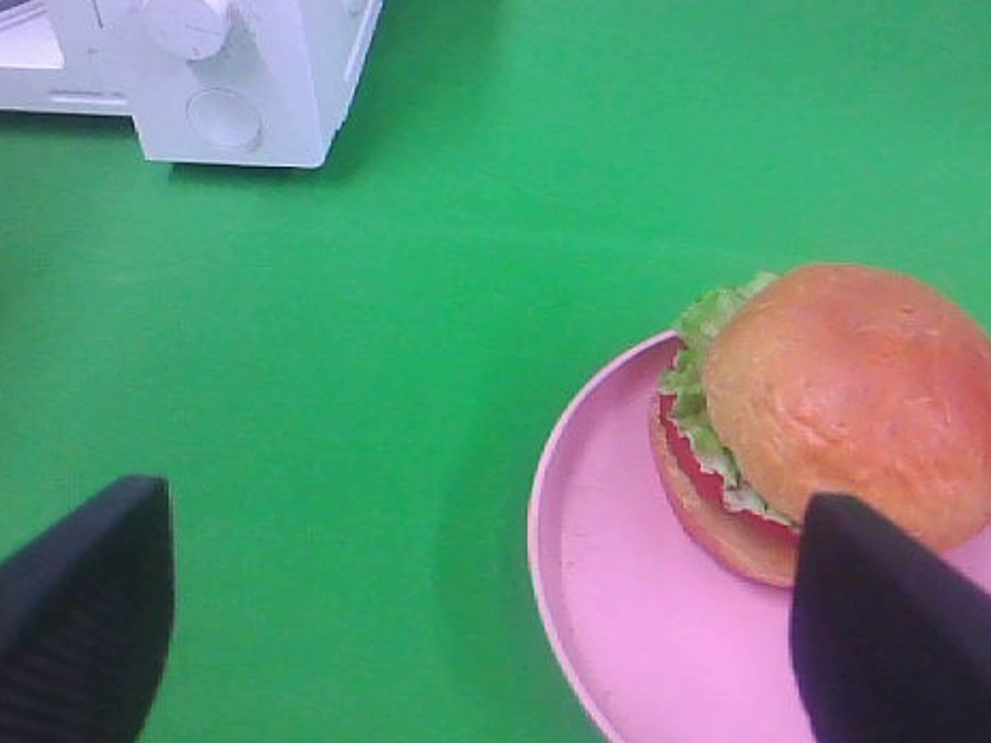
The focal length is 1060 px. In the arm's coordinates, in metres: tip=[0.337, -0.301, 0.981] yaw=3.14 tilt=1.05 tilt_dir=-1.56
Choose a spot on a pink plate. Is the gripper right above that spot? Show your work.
Pink plate: at (665, 641)
Going straight down, the gripper lands: below the image
Error right in the image ≈ 0.059 m
Error up in the image ≈ 0.082 m
Image right, in the arm's axes = (cos(yaw), sin(yaw)) = (cos(3.14), sin(3.14)) = (-1.000, 0.002)
Image up, in the arm's axes = (-sin(yaw), cos(yaw)) = (-0.002, -1.000)
Move = error right × image right + error up × image up = 0.059 × (-1.000, 0.002) + 0.082 × (-0.002, -1.000) = (-0.059, -0.082) m
Target = tip + move = (0.337, -0.301) + (-0.059, -0.082) = (0.278, -0.383) m
Distance to move = √((-0.059)² + (-0.082)²) = 0.101 m
Lined up (within 0.02 m)? 0.101 ≥ 0.02, so no
